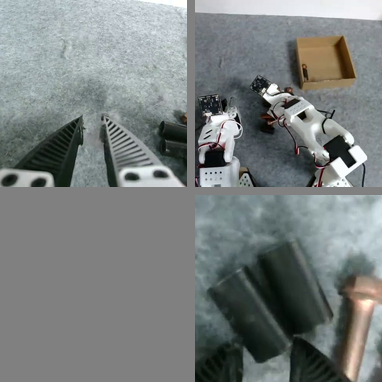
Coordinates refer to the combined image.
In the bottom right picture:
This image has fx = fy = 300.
1. How far away from the viewer does the black sleeve seen at (246,314) sit?
10.3 centimetres
2. The black sleeve seen at (246,314) — how wide is it in reality?
1.6 centimetres
3. Along its longest axis, how long is the black sleeve seen at (246,314)?
3.3 centimetres
